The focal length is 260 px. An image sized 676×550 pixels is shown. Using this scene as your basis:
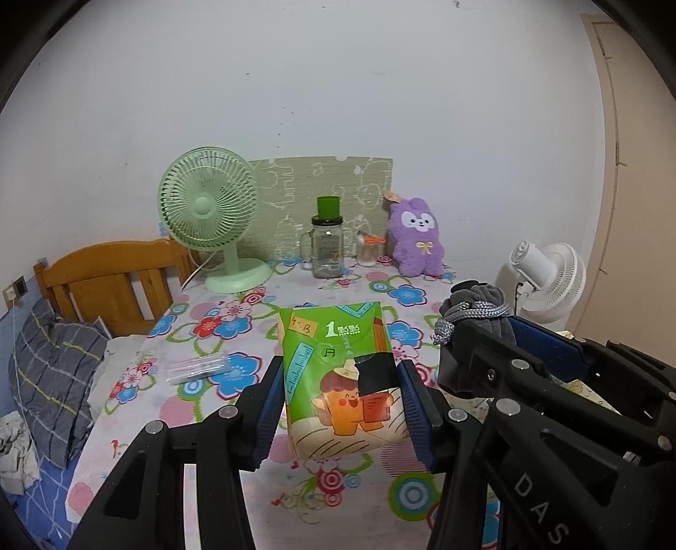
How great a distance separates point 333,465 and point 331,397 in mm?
189

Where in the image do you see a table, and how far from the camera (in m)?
[219,322], 0.457 m

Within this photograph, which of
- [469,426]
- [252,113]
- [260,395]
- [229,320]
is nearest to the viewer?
[469,426]

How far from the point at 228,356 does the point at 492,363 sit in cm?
38.1

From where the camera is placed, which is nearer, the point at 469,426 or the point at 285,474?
the point at 469,426

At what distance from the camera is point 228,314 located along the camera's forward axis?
481 mm

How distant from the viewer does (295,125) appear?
0.558 meters

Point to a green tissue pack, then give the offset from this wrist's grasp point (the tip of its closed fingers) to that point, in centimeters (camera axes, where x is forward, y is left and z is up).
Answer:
(342, 376), offset (-2.6, -0.1, 0.1)

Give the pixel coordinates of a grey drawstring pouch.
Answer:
(478, 304)

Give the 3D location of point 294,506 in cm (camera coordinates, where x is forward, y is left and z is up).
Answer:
(18.7, 4.4, -20.2)

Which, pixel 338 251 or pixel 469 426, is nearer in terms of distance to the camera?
pixel 469 426

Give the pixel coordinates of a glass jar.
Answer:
[328, 247]

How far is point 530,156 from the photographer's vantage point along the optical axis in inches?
24.52

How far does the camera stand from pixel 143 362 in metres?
0.341

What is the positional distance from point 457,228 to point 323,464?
74.5cm

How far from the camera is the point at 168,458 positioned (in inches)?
2.07

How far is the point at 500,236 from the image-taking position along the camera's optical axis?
0.764 m

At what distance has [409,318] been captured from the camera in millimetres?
470

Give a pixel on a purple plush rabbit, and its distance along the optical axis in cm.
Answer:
(416, 237), 61.2 cm

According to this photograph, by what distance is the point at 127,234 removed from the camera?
609 mm

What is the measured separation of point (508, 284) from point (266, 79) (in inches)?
41.92

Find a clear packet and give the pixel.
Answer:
[197, 368]

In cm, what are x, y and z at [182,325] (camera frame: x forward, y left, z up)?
(44.0, 31.0, -5.8)
